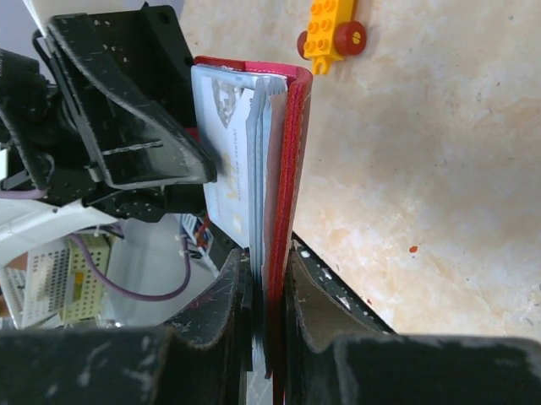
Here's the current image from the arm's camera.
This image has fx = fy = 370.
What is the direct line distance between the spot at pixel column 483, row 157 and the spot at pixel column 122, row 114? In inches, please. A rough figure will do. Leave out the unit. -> 9
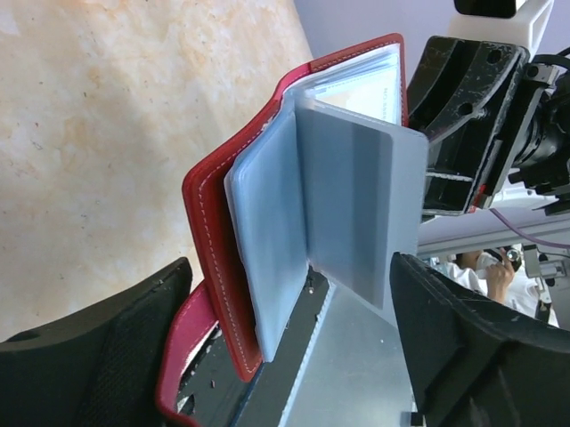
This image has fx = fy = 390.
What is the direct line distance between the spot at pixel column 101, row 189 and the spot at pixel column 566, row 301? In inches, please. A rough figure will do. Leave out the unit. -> 43
